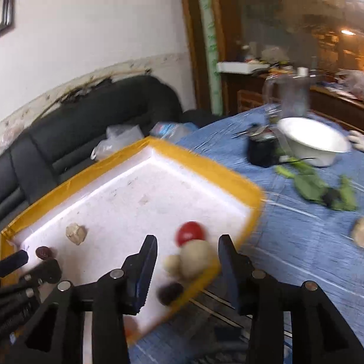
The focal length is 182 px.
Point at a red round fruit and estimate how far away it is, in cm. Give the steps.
Pixel: (191, 232)
Edge pixels: (175, 236), (204, 229)
Apparent size = √((204 - 175)² + (236 - 229)²) = 30 px
True size ≈ 3.1 cm
Distance from the camera = focal length × true size / apparent size = 182 × 3.1 / 30 = 18.8 cm
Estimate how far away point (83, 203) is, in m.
0.254
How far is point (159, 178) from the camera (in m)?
0.282
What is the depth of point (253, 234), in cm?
19.9
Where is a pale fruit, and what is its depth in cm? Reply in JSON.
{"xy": [194, 261], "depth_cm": 15.3}
